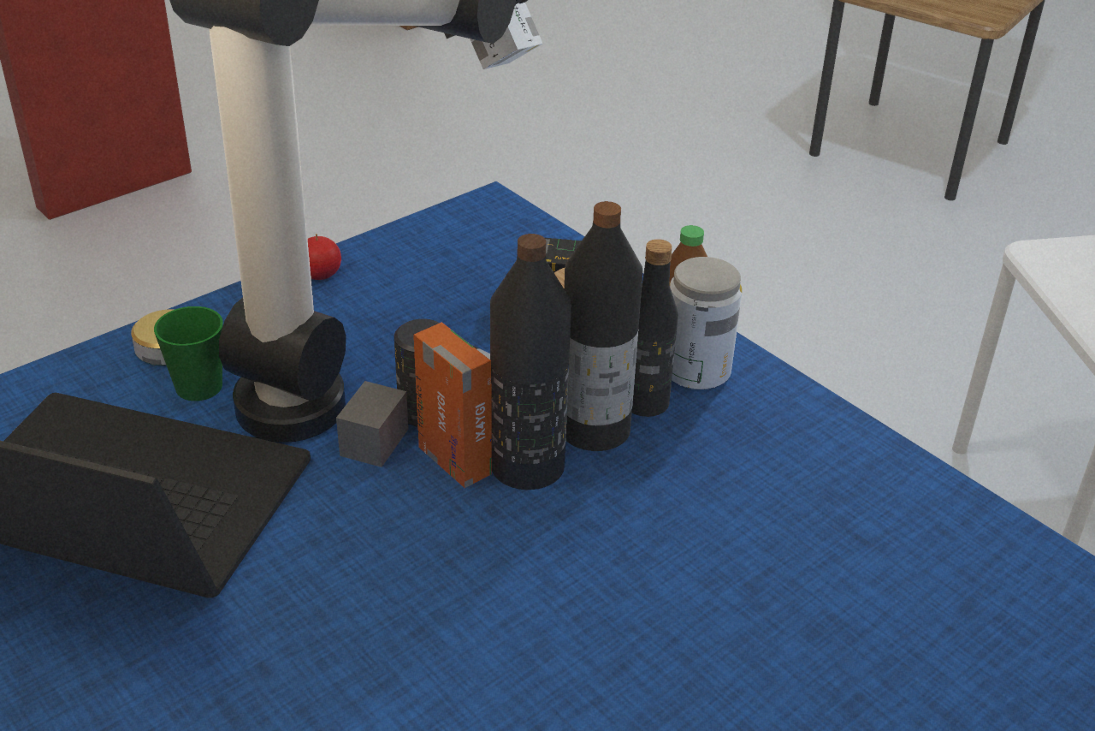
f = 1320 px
The laptop at [133, 507] closer than 2.7 meters to the lens?
Yes
Need the farther of pixel [103, 445] and pixel [547, 252] from the camera. Use a full sentence.
Of pixel [103, 445] and pixel [547, 252], the more remote from the camera is pixel [547, 252].
For this image, determine the depth of the bottle at [655, 333]. Tell me briefly.
The camera depth at the bottle at [655, 333] is 1.56 meters.
If I'm looking through this camera, how far away is the box at [453, 403]? Use a full sentence.
Judging by eye, the box at [453, 403] is 1.47 meters from the camera.
distance camera pixel [231, 336]
Tell me briefly.
Pixel [231, 336] appears at a camera distance of 1.55 meters.
dist the laptop at [133, 507] to the bottle at [655, 333]? Use a full sentence.
distance from the laptop at [133, 507] to the bottle at [655, 333] is roughly 0.63 meters
quick q: pixel [1073, 230] farther from cam than pixel [630, 68]?
No
